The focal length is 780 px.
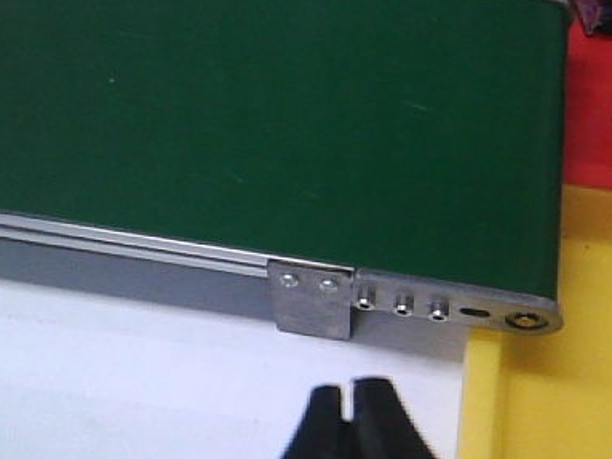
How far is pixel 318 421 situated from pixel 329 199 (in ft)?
0.72

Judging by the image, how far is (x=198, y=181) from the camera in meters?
0.32

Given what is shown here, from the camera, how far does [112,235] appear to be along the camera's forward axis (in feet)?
1.02

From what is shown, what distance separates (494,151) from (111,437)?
0.20 meters

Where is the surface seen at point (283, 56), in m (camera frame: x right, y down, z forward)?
(-0.010, -0.076, 0.348)

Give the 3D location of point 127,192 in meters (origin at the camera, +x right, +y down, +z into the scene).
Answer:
(-0.071, -0.015, 0.318)

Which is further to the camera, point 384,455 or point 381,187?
point 381,187

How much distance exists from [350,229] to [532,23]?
135 mm

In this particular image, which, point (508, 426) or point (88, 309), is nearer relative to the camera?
point (508, 426)

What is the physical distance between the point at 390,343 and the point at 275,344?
5.3 cm

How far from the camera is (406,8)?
35.9cm

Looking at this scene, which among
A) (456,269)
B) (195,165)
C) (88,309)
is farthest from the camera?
(88,309)

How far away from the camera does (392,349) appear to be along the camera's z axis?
14.09 inches

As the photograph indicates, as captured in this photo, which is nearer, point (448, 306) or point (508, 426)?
point (448, 306)

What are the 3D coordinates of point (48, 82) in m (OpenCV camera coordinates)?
(-0.110, -0.063, 0.344)

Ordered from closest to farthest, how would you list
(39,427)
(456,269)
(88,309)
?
1. (456,269)
2. (39,427)
3. (88,309)

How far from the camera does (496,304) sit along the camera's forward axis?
0.968ft

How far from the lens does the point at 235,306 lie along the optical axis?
371 millimetres

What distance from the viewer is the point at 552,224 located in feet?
1.00

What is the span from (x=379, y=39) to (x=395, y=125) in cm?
4.7

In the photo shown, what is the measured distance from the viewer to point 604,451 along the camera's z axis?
330 millimetres

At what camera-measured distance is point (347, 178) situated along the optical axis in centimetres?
31.9

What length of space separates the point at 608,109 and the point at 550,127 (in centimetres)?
10.6
